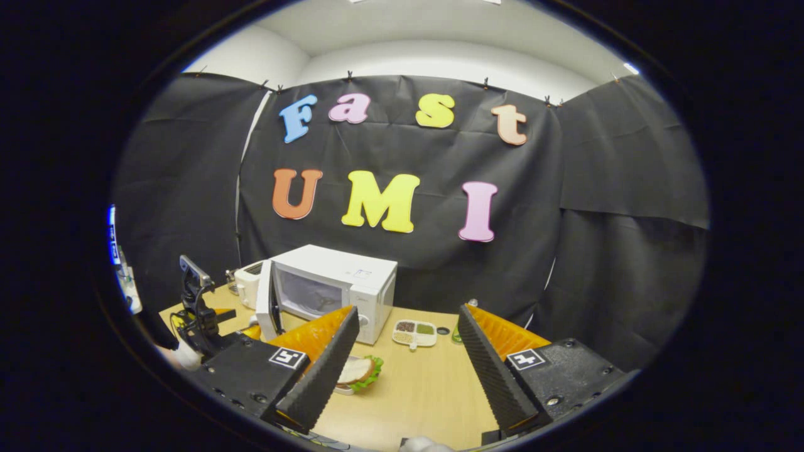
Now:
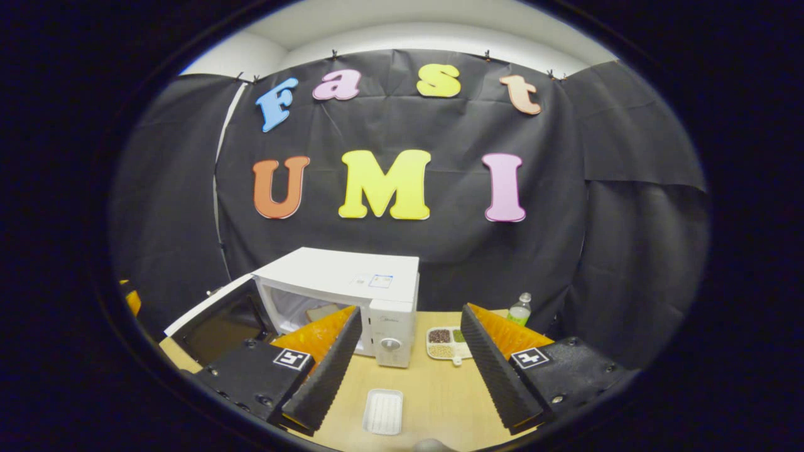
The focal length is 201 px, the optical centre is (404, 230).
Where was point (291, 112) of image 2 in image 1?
[310, 128]
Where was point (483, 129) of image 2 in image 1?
[468, 158]
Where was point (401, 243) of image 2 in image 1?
[388, 250]
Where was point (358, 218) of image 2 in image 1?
[357, 226]
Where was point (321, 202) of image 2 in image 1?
[328, 210]
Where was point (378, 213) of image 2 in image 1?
[372, 224]
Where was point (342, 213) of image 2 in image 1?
[344, 221]
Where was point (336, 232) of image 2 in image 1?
[338, 235]
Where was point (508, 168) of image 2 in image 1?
[484, 195]
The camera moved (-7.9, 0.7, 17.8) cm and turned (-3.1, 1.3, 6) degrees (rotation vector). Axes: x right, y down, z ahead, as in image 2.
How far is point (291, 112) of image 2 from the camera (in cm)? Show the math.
In image 1: (310, 128)
Lens distortion: too large to triangulate
Estimated depth ≈ 66.9 cm
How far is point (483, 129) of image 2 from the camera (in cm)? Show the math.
In image 1: (468, 158)
Lens distortion: too large to triangulate
Estimated depth ≈ 67.8 cm
